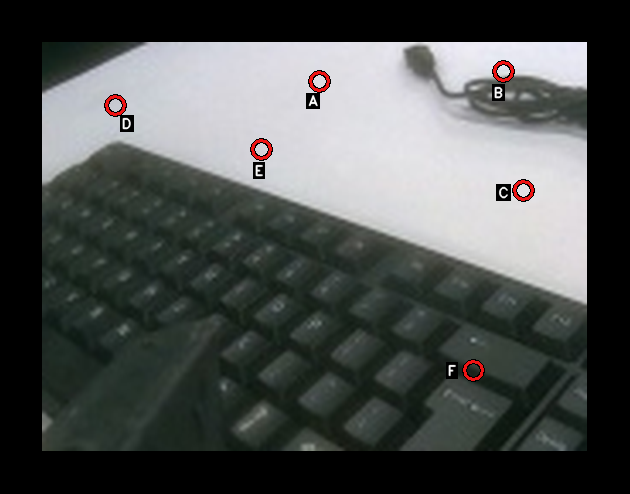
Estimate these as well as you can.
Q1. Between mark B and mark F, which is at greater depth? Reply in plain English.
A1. Of the pair mark B and mark F, the one farther out is mark B.

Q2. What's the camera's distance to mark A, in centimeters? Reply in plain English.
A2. Looking through the camera, mark A is about 47.2cm away.

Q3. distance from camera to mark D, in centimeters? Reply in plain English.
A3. The range from the camera to mark D is 51.1cm.

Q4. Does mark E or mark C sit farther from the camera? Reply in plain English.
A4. Comparing mark C and mark E, the more distant object is mark E.

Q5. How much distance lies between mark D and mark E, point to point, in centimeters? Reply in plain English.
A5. distance from mark D to mark E is roughly 14.7cm

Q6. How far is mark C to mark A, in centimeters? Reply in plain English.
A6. Measured point to point, mark C and mark A are 19.1cm apart.

